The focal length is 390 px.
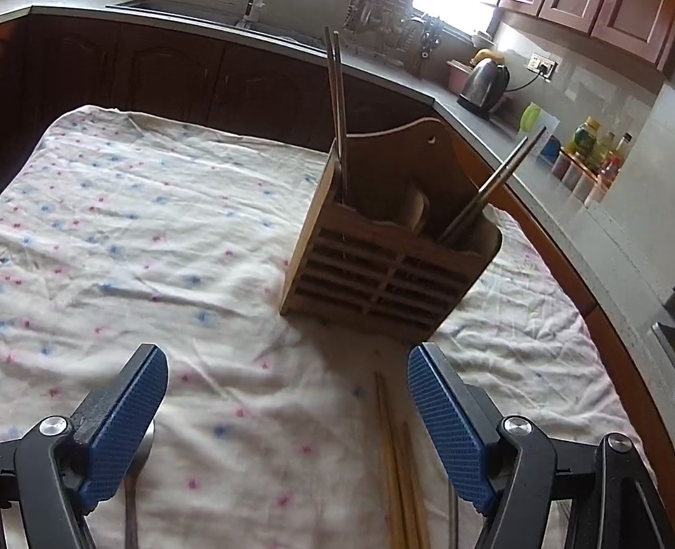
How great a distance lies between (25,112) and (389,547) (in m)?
1.57

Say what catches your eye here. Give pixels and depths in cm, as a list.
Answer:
- dish rack [386,12]: 132.0 cm
- kettle [484,85]: 127.3 cm
- cloth-covered table [112,241]: 31.1 cm
- wooden utensil holder [386,260]: 30.1 cm
- metal spoon [135,527]: 16.6 cm

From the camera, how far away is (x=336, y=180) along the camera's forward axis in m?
0.26

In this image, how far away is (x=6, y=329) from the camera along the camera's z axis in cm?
20.6

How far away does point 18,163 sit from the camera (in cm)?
106.9

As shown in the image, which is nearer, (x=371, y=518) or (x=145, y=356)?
(x=145, y=356)

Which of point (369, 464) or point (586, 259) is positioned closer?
point (369, 464)

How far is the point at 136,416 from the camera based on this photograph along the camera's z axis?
3.37 inches

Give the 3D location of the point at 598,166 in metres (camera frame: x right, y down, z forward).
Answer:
(0.901, -0.334, 1.081)

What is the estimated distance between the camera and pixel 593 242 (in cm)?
74.0

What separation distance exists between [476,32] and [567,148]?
35.53 inches

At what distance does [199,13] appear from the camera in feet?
4.00

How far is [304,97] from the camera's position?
1181 millimetres

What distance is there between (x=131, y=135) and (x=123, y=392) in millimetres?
473

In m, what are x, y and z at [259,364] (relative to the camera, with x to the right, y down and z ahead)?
(-0.058, 0.069, 0.287)

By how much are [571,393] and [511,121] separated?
1.52 m

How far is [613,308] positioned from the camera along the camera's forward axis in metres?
0.55

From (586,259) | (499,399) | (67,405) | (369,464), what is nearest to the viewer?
(67,405)
